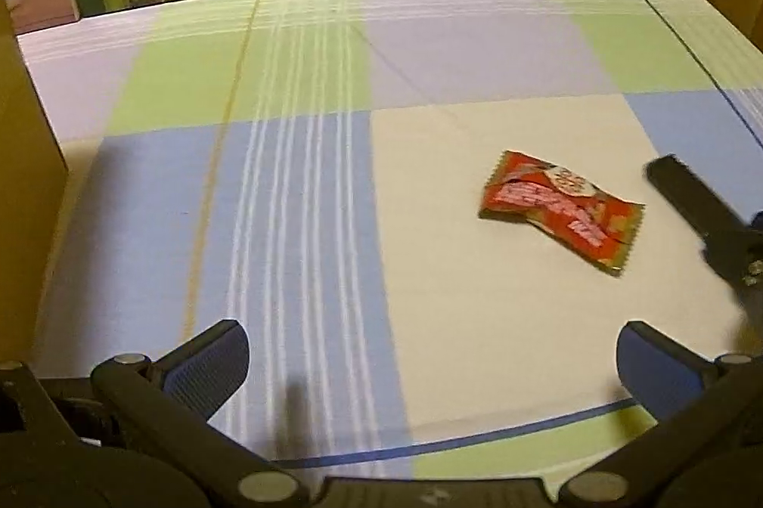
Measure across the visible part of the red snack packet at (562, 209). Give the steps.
Real size ≈ 6.8 cm
Opposite edges: (490, 178), (632, 240)
Apparent size = √((632 - 490)² + (240 - 178)²) = 155 px
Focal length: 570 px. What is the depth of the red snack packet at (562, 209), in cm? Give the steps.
Distance from the camera = focal length · real size / apparent size = 570 · 6.8 / 155 = 25.0 cm
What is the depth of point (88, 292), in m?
0.199
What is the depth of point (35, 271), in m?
0.194
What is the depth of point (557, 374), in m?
0.190
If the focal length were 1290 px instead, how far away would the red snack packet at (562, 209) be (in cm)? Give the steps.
Distance from the camera = focal length · real size / apparent size = 1290 · 6.8 / 155 = 56.6 cm
